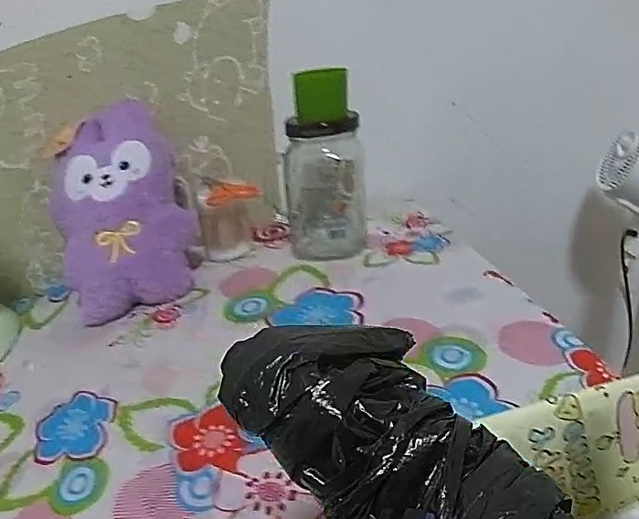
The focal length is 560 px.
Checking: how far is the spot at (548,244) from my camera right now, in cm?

About 81.1 centimetres

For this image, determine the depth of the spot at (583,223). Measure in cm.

About 81.0 centimetres

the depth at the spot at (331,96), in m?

About 0.515 metres

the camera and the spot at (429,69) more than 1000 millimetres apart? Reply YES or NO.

NO

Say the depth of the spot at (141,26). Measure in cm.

About 56.4 centimetres

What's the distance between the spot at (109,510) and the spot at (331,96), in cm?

About 38.7 centimetres

